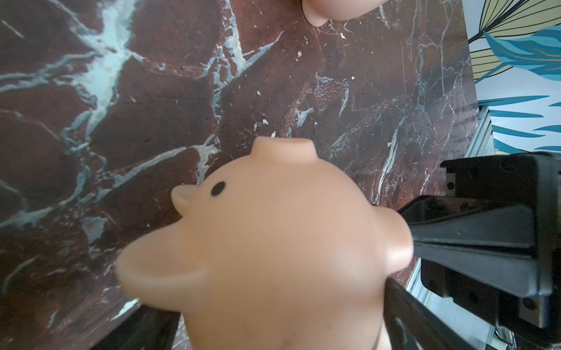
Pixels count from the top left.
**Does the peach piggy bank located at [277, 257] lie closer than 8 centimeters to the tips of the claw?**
Yep

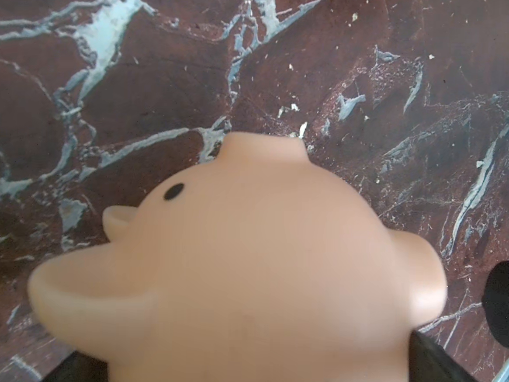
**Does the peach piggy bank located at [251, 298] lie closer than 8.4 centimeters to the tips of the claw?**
Yep

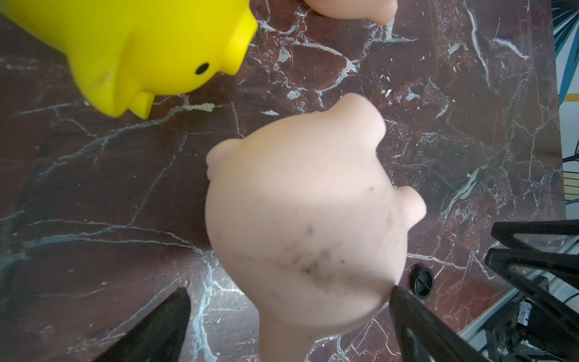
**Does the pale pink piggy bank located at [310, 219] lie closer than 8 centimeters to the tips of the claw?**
Yep

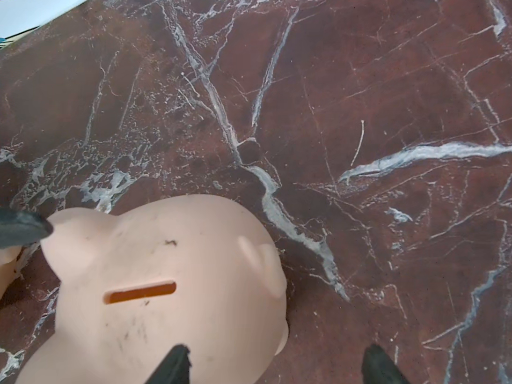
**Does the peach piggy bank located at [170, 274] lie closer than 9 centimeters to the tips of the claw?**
Yep

